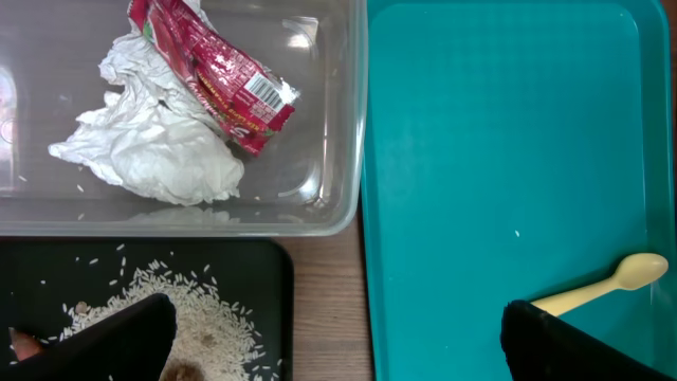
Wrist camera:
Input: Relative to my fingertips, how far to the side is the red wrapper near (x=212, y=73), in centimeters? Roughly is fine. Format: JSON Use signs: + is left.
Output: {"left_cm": 9}
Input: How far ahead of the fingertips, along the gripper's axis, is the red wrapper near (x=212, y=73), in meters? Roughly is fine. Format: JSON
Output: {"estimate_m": 0.18}
